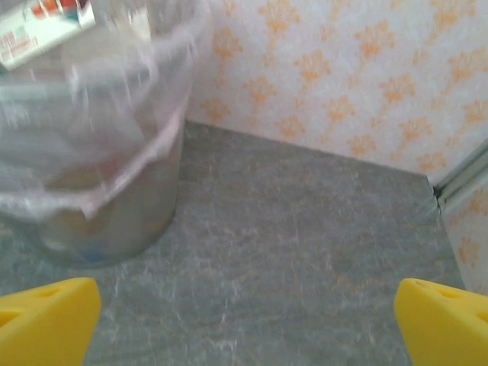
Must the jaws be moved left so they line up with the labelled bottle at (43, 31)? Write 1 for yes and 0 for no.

1

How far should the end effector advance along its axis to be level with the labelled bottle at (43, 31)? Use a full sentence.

The approach-axis offset between the TCP and the labelled bottle at (43, 31) is 19.0 cm.

